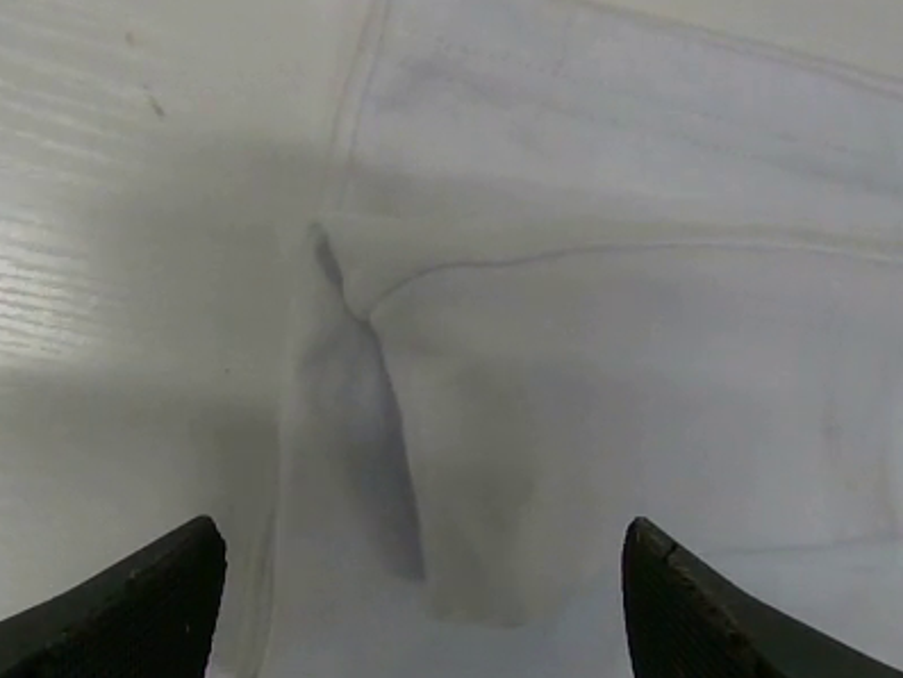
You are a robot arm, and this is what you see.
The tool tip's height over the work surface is 4.5 cm.
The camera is 18.5 cm above the work surface.
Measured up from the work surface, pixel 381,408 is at 0.0 cm.
